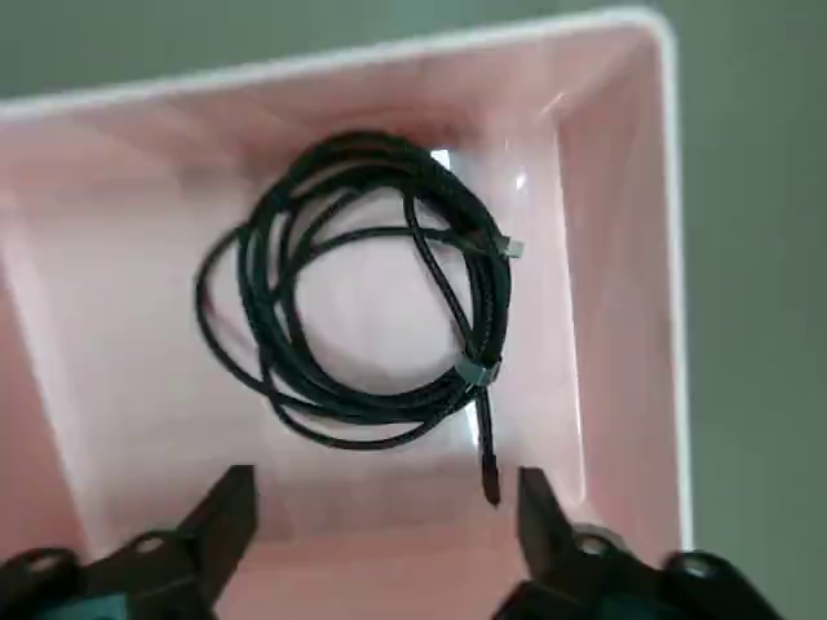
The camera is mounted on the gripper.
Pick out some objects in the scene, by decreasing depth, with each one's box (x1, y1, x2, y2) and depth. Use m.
- pink plastic bin: [0, 10, 691, 620]; 0.284 m
- coiled black cable: [195, 132, 510, 505]; 0.259 m

